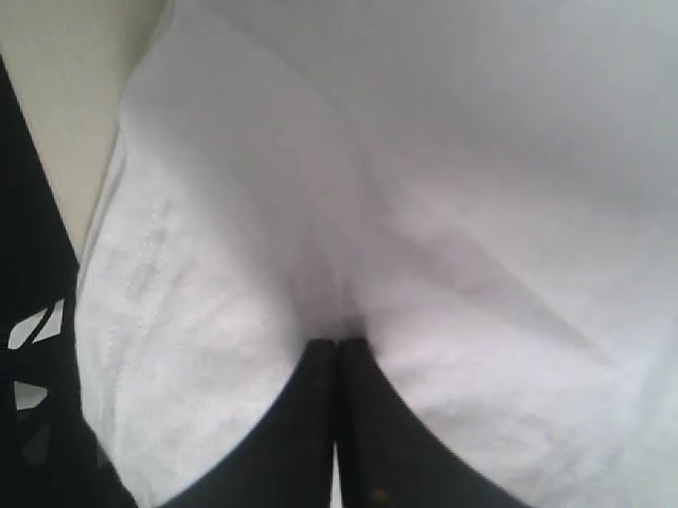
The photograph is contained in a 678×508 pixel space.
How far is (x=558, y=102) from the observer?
93 millimetres

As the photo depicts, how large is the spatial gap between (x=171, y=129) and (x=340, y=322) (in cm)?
5.7

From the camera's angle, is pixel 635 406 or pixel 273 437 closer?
pixel 273 437

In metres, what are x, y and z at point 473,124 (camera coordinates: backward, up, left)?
(-0.099, 0.021, -0.026)

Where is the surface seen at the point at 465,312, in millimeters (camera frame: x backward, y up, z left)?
(-115, -17, -28)

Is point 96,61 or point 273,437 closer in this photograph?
point 273,437

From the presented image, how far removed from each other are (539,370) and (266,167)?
0.245ft

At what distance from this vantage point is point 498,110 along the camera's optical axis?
0.10 metres

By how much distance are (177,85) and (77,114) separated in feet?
0.08

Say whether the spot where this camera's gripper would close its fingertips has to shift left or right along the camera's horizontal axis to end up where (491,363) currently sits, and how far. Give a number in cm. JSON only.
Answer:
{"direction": "right", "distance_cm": 3.5}

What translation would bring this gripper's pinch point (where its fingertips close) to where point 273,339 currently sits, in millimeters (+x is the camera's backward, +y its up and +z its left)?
(-3, 7, 14)

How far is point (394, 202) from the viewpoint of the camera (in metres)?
0.11

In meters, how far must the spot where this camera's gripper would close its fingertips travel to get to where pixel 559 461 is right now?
0.06

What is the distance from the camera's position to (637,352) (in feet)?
0.36

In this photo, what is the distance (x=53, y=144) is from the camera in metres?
0.12

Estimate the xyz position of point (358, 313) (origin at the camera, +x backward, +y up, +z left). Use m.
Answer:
(-0.119, -0.018, -0.005)

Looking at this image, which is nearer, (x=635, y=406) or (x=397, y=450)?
(x=397, y=450)

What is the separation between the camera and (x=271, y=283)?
0.12 meters

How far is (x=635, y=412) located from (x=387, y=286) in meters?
0.06

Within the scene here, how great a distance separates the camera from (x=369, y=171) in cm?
10.9

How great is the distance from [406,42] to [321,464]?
72 millimetres

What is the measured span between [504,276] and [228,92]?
69 millimetres

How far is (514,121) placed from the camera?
97mm

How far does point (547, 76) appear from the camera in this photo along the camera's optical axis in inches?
3.59
